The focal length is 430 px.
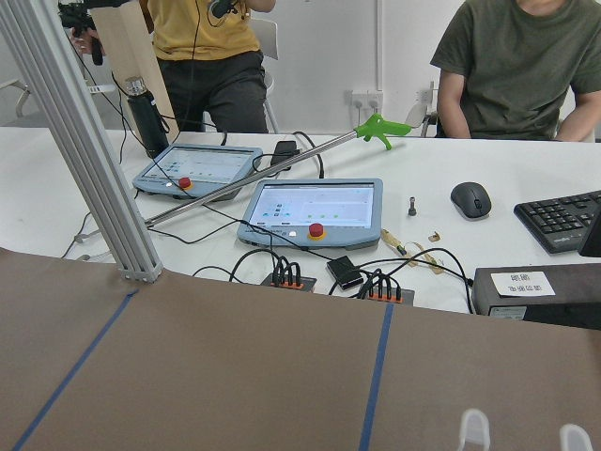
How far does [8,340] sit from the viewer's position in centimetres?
64.5

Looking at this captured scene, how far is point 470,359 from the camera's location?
0.534 meters

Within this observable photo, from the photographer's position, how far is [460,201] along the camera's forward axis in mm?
919

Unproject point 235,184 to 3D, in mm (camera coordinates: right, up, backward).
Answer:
(-156, 92, -1017)

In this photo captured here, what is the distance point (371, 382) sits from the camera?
525 millimetres

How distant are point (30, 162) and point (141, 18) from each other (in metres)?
0.578

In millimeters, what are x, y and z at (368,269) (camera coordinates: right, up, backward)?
(126, -85, -817)

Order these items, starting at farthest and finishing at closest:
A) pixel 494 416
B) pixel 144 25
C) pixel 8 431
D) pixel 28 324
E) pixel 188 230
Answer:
pixel 144 25, pixel 188 230, pixel 28 324, pixel 8 431, pixel 494 416

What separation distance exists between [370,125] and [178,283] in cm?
62.5

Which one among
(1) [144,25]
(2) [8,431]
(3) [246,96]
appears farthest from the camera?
(3) [246,96]

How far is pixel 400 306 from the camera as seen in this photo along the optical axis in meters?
0.610

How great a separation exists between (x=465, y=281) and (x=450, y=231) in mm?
157

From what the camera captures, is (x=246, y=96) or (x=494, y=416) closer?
(x=494, y=416)

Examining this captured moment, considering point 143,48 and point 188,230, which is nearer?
point 188,230

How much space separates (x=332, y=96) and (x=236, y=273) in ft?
6.061

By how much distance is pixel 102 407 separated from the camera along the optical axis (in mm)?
540

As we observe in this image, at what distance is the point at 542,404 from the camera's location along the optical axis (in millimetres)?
481

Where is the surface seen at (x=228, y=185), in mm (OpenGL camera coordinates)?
(-171, 90, -1017)

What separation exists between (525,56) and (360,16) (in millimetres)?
1071

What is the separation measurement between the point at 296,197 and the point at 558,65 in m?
0.960

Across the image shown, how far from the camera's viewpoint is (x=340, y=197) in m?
0.960

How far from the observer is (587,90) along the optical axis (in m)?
1.343

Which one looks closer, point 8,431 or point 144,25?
point 8,431
